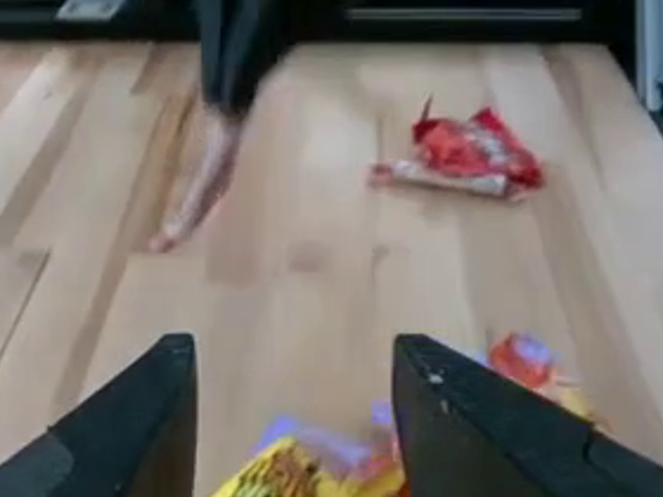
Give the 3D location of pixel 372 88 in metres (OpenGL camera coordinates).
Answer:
(0.028, 0.117, -0.566)

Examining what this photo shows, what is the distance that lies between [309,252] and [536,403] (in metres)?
0.332

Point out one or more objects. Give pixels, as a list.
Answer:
- thin pinkish stick (200, 188)

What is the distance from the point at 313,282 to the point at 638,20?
0.334 meters

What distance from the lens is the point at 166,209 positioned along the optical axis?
0.443 m

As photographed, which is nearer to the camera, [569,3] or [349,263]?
[349,263]

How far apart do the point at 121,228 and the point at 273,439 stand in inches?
6.74

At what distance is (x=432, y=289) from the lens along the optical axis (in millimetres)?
395

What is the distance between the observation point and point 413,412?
0.323 ft

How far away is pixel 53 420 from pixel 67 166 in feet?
0.678

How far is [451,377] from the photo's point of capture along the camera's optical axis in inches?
3.65

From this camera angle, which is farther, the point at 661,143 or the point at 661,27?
the point at 661,27

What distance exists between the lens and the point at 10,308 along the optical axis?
37.3cm

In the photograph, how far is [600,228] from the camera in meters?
0.440

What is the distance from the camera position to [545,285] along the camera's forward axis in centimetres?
40.1

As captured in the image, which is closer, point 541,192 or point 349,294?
point 349,294

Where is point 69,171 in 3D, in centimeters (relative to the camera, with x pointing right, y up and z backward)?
(-16.7, 4.9, -47.0)

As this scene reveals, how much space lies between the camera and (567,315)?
38.5cm
